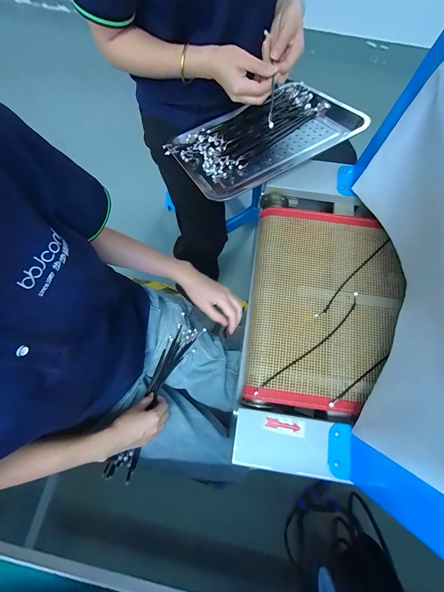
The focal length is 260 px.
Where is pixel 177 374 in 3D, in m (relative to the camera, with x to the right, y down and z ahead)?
(-0.097, 0.173, 0.563)

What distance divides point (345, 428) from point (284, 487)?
2.413 feet

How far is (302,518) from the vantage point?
0.870 metres

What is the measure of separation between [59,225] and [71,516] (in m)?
0.971

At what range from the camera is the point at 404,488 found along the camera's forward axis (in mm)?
291

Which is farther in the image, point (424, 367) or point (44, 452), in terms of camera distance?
point (44, 452)

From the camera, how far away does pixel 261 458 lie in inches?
16.34

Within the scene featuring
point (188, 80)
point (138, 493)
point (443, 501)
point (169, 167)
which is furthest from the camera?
point (138, 493)

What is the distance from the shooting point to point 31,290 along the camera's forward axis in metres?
0.249

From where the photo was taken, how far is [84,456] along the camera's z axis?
390 mm

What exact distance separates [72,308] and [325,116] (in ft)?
2.259

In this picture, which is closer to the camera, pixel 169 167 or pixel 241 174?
pixel 241 174

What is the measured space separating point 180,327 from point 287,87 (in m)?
0.668

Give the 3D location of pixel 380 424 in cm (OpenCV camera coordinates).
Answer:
(22.5, 18.2, 36.4)

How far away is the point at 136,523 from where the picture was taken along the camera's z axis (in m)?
0.864

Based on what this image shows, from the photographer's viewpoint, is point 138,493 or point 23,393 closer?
point 23,393

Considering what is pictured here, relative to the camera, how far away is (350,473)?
1.319ft

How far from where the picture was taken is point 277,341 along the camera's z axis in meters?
0.485

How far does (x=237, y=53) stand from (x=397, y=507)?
728 millimetres

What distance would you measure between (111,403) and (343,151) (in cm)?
79.4

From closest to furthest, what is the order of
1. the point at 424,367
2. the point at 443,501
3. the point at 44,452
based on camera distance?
the point at 443,501 → the point at 424,367 → the point at 44,452

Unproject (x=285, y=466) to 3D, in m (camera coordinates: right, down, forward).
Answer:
(0.101, 0.273, 0.409)

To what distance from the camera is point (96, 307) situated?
351mm
